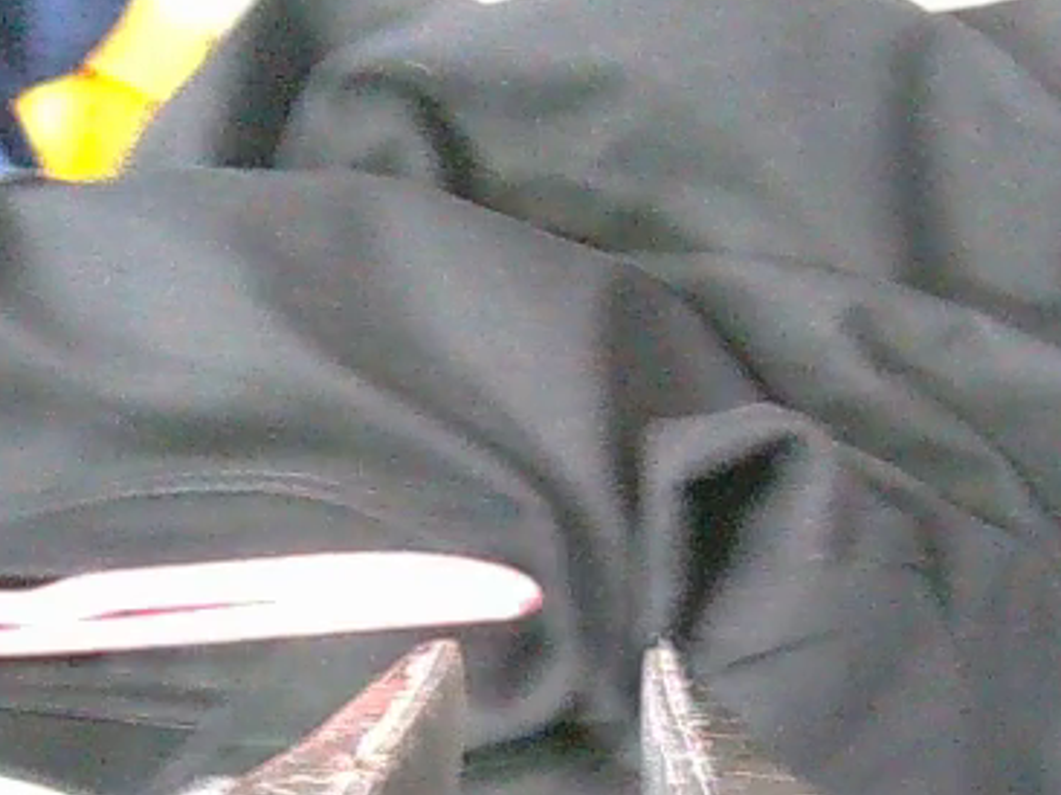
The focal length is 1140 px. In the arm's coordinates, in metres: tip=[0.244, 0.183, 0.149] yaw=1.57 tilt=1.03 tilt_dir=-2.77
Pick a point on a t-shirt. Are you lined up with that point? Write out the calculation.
T-shirt: at (943, 425)
Where the gripper would land, going straight down: (742, 655)
Error right in the picture ≈ 0.025 m
Error up in the picture ≈ 0.044 m
Picture right, in the arm's axes = (cos(yaw), sin(yaw)) = (cos(1.57), sin(1.57)) = (0.001, 1.000)
Picture up, in the arm's axes = (-sin(yaw), cos(yaw)) = (-1.000, 0.001)
Move = error right × picture right + error up × picture up = 0.025 × (0.001, 1.000) + 0.044 × (-1.000, 0.001) = (-0.044, 0.025) m
New position = tip + move = (0.244, 0.183) + (-0.044, 0.025) = (0.200, 0.208) m
Distance to move = √((-0.044)² + 0.025²) = 0.051 m
Lined up (within 0.02 m)? 0.051 ≥ 0.02, so no
